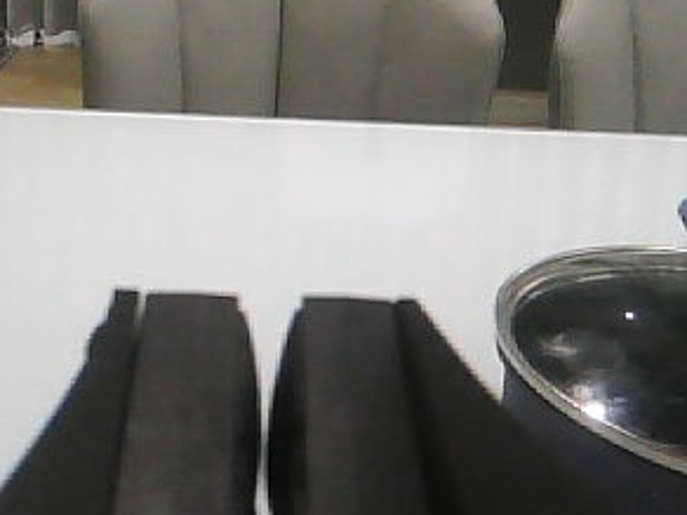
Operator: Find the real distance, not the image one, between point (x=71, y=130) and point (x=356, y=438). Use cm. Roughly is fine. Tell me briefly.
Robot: Somewhere around 79 cm.
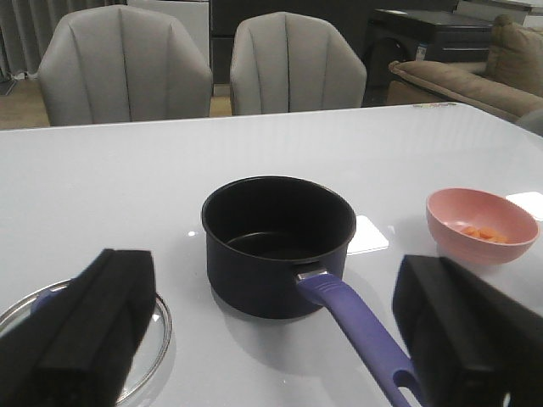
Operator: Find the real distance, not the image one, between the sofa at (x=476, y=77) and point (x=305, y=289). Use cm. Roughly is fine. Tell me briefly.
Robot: Somewhere around 157 cm.
